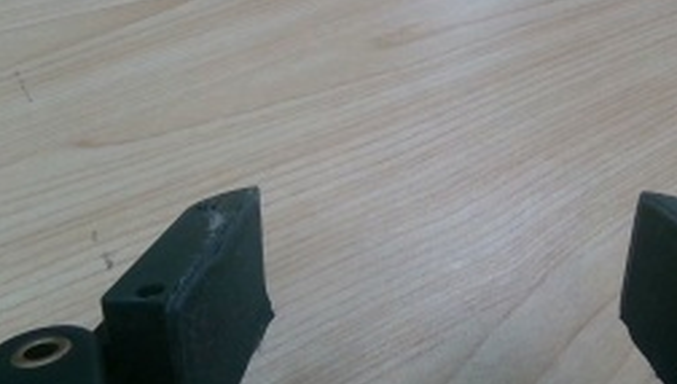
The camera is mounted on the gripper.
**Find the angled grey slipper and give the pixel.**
no angled grey slipper in this image

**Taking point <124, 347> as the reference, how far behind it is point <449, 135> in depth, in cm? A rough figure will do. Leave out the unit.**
9

